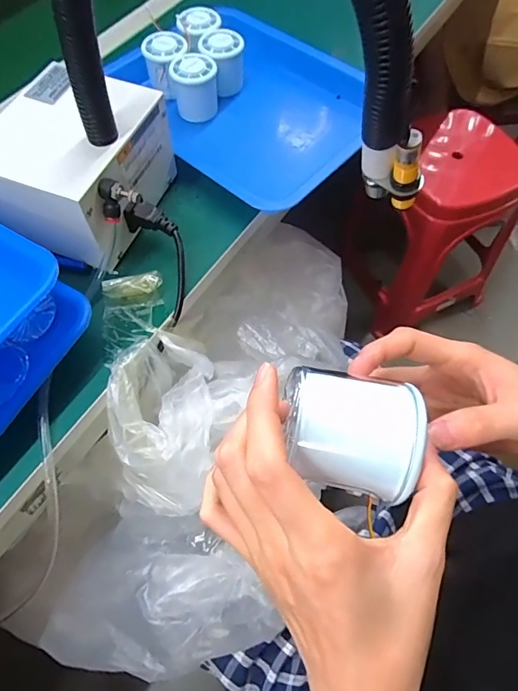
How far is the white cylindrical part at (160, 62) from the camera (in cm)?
56.8
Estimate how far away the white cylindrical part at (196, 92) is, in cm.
55.3
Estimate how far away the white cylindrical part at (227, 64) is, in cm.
57.0
